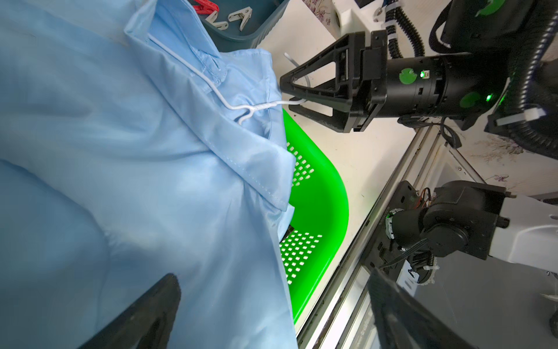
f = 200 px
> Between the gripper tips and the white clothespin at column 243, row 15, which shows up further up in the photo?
The white clothespin at column 243, row 15 is further up in the photo.
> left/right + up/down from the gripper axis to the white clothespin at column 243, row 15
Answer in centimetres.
Move the gripper 6.3cm left and 17.0cm up.
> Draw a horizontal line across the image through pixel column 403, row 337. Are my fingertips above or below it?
The fingertips appear above pixel column 403, row 337 in the image.
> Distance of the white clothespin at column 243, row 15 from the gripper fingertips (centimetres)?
It's 44.3cm.
